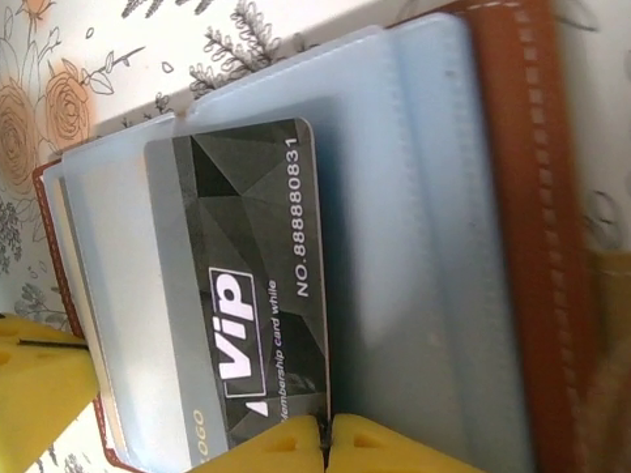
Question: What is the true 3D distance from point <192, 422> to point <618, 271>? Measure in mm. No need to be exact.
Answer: 98

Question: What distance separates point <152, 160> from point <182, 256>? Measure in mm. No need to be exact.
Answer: 23

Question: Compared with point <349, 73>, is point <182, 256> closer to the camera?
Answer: nope

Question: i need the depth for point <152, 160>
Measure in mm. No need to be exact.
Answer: 114

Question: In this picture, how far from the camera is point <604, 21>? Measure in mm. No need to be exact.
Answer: 70

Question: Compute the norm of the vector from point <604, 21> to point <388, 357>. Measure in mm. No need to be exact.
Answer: 61

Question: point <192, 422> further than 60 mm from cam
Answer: yep

